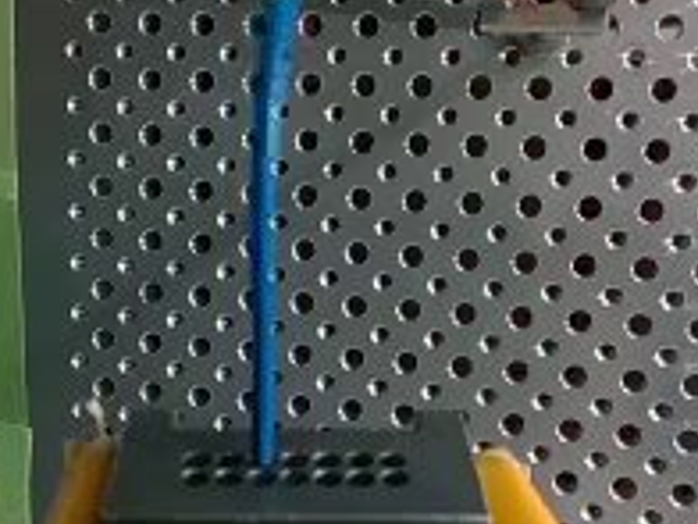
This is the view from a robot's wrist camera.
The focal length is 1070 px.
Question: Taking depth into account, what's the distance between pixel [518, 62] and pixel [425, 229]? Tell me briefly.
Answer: Pixel [518, 62] and pixel [425, 229] sit about 6.5 centimeters from each other.

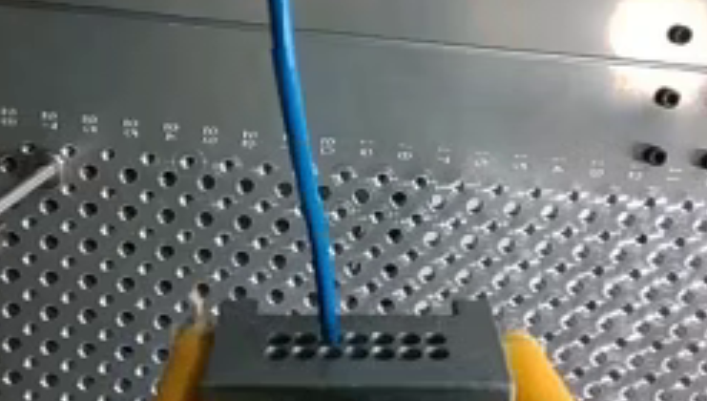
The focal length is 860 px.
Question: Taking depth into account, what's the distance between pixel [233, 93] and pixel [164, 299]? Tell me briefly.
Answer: Pixel [233, 93] and pixel [164, 299] sit about 11.8 centimeters from each other.

